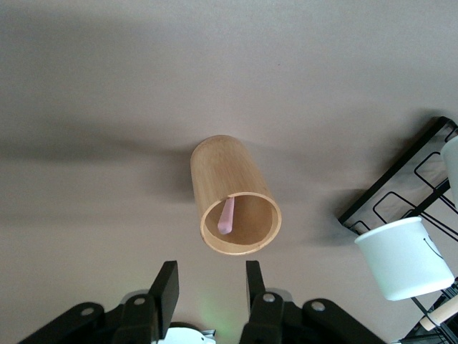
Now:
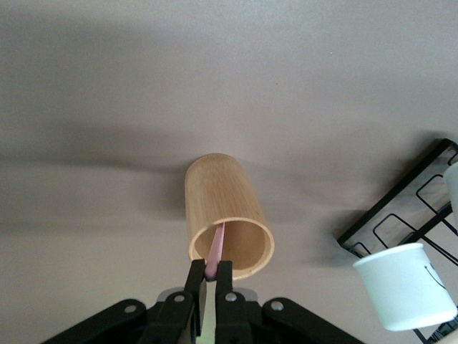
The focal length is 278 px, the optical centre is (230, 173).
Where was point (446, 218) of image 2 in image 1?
[444, 194]
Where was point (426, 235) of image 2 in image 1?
[425, 211]
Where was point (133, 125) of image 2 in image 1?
[139, 108]
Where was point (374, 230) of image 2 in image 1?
[374, 208]
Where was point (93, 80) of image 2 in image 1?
[99, 64]
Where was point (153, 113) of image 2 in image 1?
[158, 96]
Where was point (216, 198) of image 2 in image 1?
[224, 176]
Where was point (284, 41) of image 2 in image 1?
[285, 22]
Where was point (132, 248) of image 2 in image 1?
[140, 231]
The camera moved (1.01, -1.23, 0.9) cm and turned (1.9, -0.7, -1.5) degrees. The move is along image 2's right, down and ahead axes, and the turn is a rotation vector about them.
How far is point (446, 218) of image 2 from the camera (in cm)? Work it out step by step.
Same point in image 1: (444, 194)
Lens distortion: small
With the camera's turn undone = (444, 194) rotated by (-1.9, 0.7, 1.5) degrees = (449, 209)
Parallax in y = 209 − 218 = -9 px, too small to triangulate
Depth ≈ 45.4 cm
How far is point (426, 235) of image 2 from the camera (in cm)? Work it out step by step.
Same point in image 1: (425, 211)
Lens distortion: small
With the camera's turn undone = (425, 211) rotated by (-1.9, 0.7, 1.5) degrees = (430, 226)
Parallax in y = 226 − 235 = -9 px, too small to triangulate
Depth ≈ 48.6 cm
